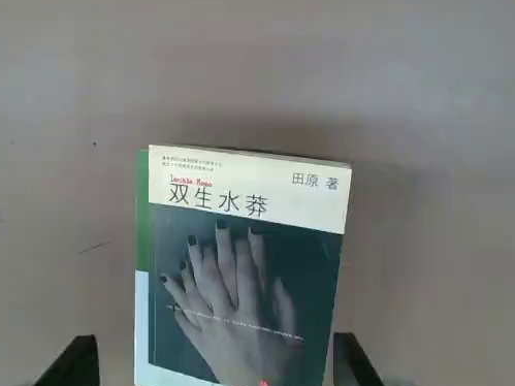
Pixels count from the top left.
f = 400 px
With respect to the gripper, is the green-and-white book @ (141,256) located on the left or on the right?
left

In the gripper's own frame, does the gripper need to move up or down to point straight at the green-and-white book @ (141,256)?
down

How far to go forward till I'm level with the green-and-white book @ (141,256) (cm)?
21.1

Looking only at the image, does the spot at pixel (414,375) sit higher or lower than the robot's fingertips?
lower

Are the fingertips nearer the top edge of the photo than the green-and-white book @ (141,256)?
no

